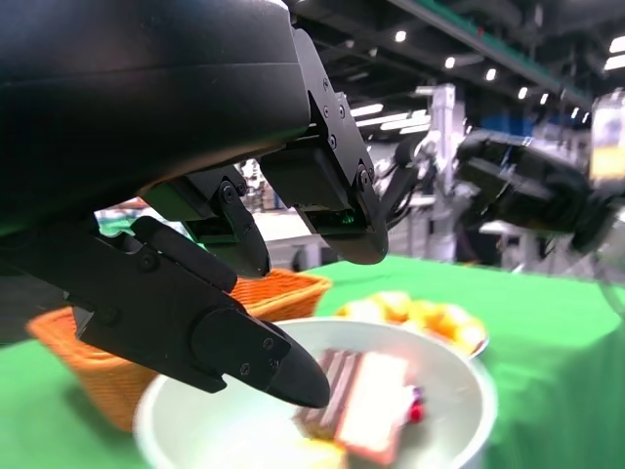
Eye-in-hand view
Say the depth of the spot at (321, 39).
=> Approx. 5.00m
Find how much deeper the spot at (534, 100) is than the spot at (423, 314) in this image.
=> Approx. 5.63m
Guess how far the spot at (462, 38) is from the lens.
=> Approx. 5.05m
